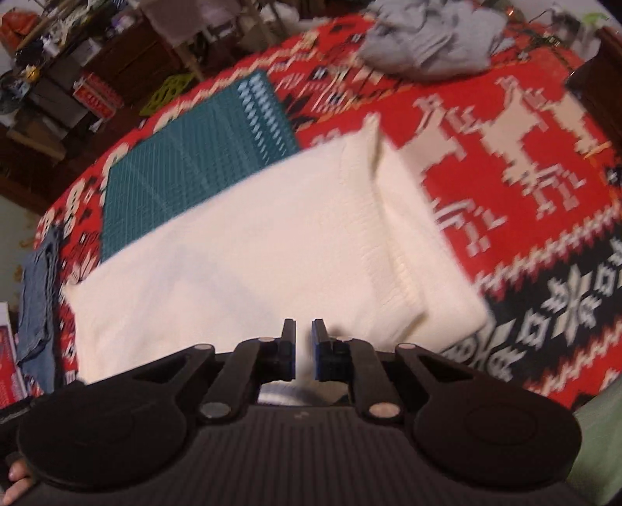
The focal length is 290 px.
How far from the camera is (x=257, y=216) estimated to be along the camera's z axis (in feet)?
0.850

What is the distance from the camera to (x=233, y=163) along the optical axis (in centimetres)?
31.7

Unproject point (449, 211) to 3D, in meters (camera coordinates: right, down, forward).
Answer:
(0.116, -0.044, 0.219)

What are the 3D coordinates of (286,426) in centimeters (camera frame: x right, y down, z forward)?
(-0.5, 3.3, 5.3)

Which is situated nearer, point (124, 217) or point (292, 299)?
point (292, 299)

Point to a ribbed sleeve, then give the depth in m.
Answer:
(388, 233), 0.218 m

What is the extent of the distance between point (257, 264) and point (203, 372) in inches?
6.79

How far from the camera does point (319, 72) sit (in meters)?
0.325

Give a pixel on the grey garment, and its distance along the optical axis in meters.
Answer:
(427,35), 0.223 meters

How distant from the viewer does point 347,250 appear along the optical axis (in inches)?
8.75

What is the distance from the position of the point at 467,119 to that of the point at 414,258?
0.556ft

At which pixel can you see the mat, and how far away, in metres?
(194,155), 0.348 metres

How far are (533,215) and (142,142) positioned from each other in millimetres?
565

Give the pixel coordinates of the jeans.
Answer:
(39,292)

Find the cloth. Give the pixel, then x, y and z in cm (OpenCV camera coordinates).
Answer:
[524, 194], at (19.0, -6.2, 20.0)

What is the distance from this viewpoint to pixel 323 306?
215 mm

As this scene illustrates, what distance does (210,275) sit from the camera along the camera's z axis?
25.7 cm

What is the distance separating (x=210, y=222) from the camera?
10.87 inches

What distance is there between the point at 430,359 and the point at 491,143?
9.74 inches

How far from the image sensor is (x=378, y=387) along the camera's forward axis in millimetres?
68

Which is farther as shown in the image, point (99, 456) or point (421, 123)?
point (421, 123)

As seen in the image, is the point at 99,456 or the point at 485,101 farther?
the point at 485,101
